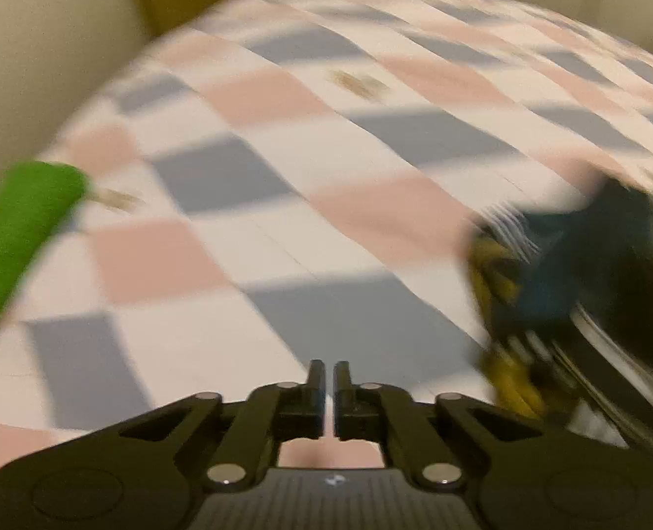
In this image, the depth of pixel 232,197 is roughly 16.3 inches.
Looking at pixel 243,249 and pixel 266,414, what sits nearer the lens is pixel 266,414.
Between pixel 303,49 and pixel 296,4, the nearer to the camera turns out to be pixel 303,49.
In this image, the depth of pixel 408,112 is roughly 18.7 inches.
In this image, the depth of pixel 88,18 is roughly 43.9 inches.
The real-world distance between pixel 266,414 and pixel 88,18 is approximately 74.3 inches.
